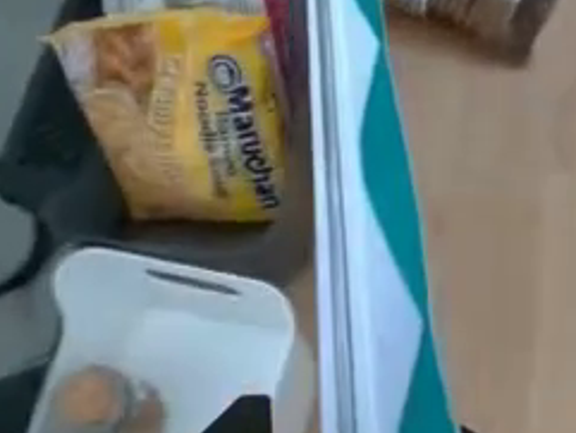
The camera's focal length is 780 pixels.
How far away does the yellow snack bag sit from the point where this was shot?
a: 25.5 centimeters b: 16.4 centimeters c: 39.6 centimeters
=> c
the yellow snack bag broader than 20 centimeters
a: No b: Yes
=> a
